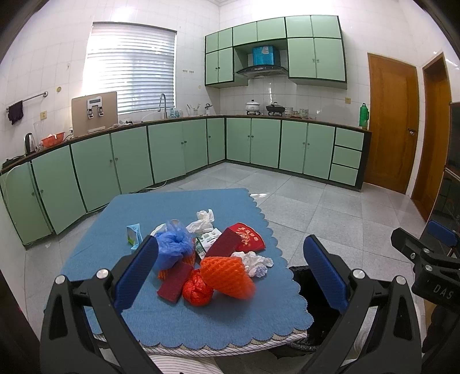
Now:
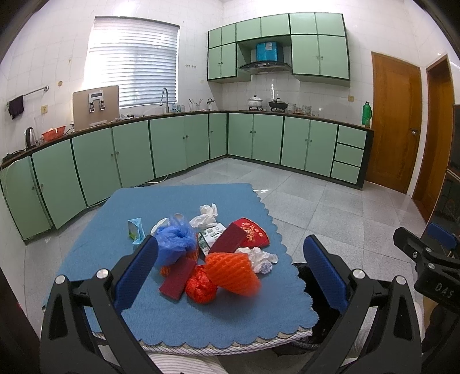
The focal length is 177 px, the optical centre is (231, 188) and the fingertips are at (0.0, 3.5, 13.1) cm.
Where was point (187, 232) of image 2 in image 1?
[183, 237]
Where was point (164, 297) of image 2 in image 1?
[161, 300]
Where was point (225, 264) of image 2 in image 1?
[219, 267]
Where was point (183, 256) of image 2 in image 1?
[179, 261]
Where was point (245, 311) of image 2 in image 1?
[241, 313]
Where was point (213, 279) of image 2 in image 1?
[208, 283]
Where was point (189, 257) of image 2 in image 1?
[186, 261]
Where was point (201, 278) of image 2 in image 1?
[197, 282]
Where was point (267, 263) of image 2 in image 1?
[262, 267]
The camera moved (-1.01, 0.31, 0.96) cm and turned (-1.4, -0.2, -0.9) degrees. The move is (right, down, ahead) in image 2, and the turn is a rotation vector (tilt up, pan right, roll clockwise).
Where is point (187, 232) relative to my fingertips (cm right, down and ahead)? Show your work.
In image 1: (183, 237)
Lens distortion: small
With the camera's turn undone = (183, 237) rotated by (1.4, 0.2, 0.9) degrees = (183, 232)
Disparity in x = 183 - 187 = -4 px, too small to triangulate
Depth by eye: about 33.8 cm
Right of the camera: about -9.0 cm
Down from the camera: about 8.7 cm
From the fingertips = (right, down, depth) - fingertips = (-9.0, 8.7, 33.8) - (0.0, 3.5, 13.1) = (-9.0, 5.2, 20.7) cm
Between the fingers? no
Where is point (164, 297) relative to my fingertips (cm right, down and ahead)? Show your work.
In image 1: (161, 300)
Lens distortion: too large to triangulate
Depth by eye: about 26.0 cm
Right of the camera: about -12.4 cm
Down from the camera: about 19.8 cm
From the fingertips = (right, down, depth) - fingertips = (-12.4, 19.8, 26.0) - (0.0, 3.5, 13.1) = (-12.4, 16.3, 12.9) cm
Between the fingers? no
